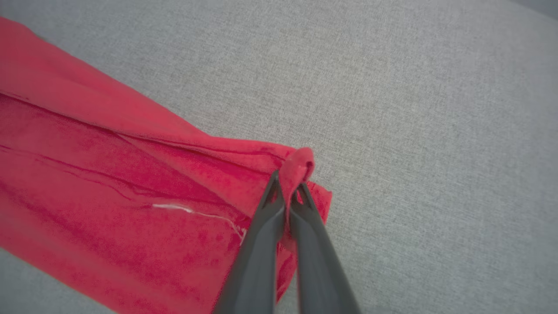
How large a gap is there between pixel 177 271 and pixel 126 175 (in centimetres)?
7.5

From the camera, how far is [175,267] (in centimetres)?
13.8

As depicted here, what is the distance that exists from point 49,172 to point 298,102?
7.66 inches

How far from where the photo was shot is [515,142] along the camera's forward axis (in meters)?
0.167

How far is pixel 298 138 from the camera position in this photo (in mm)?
162

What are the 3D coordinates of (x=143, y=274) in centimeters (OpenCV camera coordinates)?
(-8.7, 7.6, 13.7)

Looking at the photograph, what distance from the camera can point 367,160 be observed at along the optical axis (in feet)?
0.520

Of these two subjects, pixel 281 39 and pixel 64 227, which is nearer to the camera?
pixel 64 227

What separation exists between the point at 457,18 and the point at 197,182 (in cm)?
29.3

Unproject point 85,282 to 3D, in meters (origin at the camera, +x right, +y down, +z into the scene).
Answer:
(-0.127, 0.083, 0.136)

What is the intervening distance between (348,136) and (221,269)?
0.422ft

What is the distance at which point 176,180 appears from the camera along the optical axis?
150mm

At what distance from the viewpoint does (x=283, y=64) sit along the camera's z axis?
0.590 feet

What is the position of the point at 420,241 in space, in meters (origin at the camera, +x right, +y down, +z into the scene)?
(0.098, 0.058, 0.145)

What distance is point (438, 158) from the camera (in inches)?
6.31

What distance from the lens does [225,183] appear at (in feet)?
0.472

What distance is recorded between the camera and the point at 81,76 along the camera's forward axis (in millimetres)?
167

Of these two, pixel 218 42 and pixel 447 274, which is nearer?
pixel 447 274

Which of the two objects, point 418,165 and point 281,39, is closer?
point 418,165

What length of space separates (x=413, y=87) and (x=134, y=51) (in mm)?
242

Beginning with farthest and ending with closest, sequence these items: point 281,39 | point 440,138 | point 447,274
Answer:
point 281,39
point 440,138
point 447,274

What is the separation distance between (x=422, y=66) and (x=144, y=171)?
0.240 meters

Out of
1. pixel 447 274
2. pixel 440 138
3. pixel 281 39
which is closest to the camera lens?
pixel 447 274
